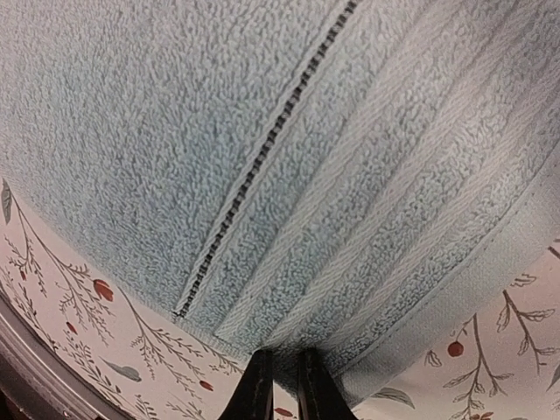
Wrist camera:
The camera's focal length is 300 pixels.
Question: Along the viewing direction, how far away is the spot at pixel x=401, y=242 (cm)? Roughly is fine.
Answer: roughly 7cm

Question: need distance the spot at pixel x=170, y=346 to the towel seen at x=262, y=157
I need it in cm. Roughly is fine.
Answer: roughly 9cm

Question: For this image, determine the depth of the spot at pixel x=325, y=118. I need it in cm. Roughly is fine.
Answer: roughly 7cm

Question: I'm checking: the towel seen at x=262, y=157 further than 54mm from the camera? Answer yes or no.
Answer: yes

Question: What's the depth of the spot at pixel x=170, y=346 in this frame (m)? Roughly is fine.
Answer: roughly 0.11m

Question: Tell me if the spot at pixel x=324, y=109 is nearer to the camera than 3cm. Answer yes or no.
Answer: no

